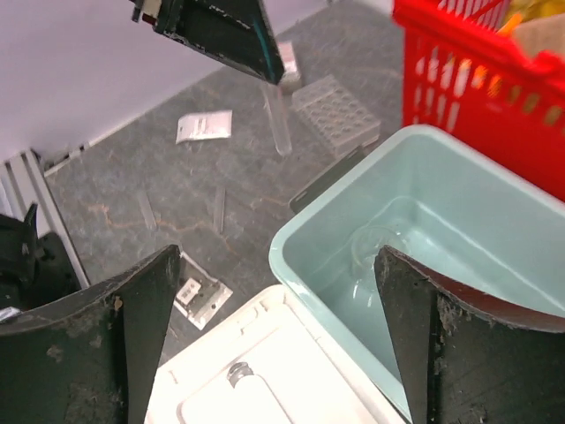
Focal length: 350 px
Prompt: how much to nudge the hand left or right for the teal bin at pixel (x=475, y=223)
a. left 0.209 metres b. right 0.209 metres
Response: b. right 0.209 metres

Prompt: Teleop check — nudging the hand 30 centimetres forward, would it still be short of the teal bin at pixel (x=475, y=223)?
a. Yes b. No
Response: b. No

